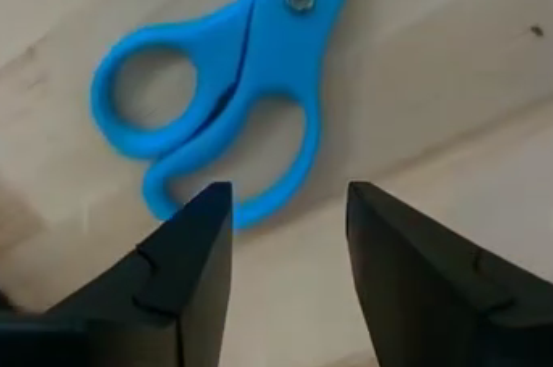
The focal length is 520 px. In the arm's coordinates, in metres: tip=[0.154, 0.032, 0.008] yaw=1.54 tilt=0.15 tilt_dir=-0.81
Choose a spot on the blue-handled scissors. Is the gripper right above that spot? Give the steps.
Blue-handled scissors: pixel (215, 115)
Where the gripper would land: (295, 155)
Error right in the picture: about -0.019 m
Error up in the picture: about 0.009 m
Picture right, in the arm's axes = (cos(yaw), sin(yaw)) = (cos(1.54), sin(1.54)) = (0.031, 1.000)
Picture up, in the arm's axes = (-sin(yaw), cos(yaw)) = (-1.000, 0.031)
Move = error right * picture right + error up * picture up = -0.019 * (0.031, 1.000) + 0.009 * (-1.000, 0.031) = (-0.010, -0.019) m
Target = tip + move = (0.154, 0.032) + (-0.010, -0.019) = (0.144, 0.013) m
Distance to move = sqrt((-0.010)^2 + (-0.019)^2) = 0.021 m
Lined up (within 0.02 m)? 0.021 >= 0.02, so no
